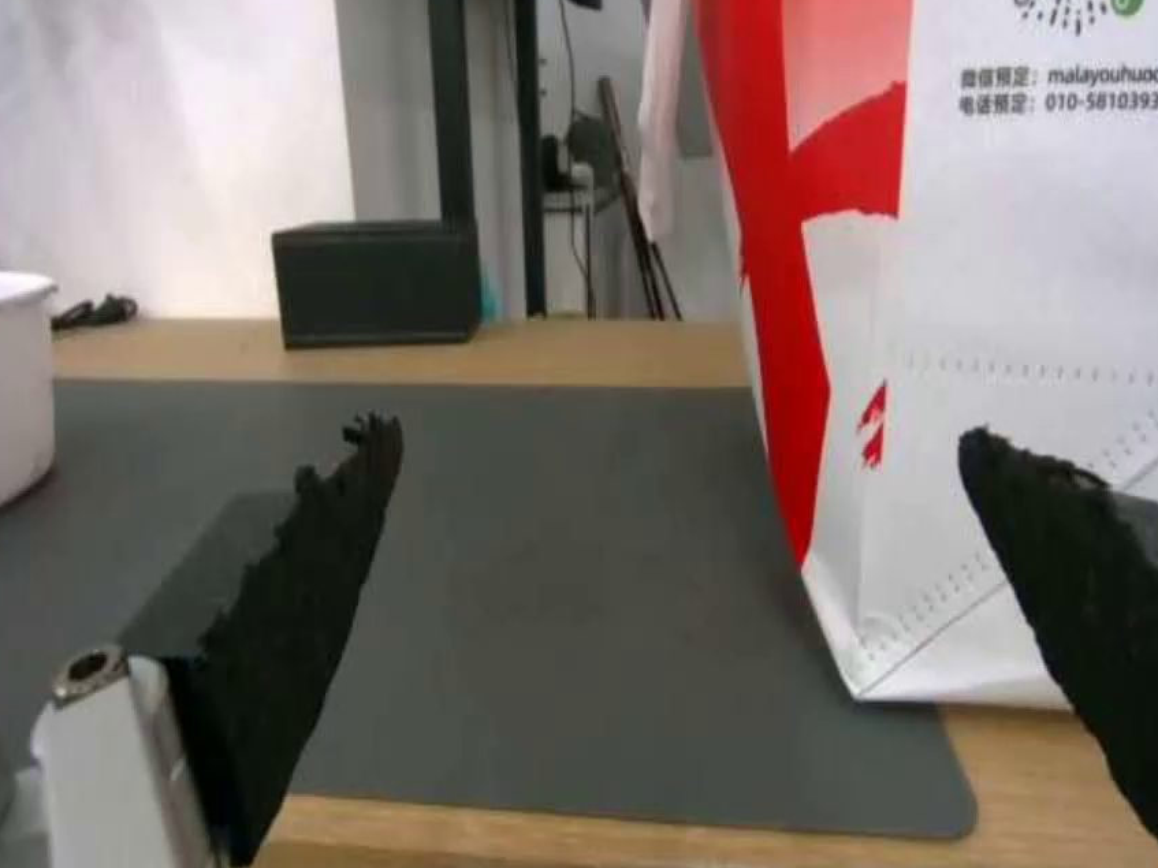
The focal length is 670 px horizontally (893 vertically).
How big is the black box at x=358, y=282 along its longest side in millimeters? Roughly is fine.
212

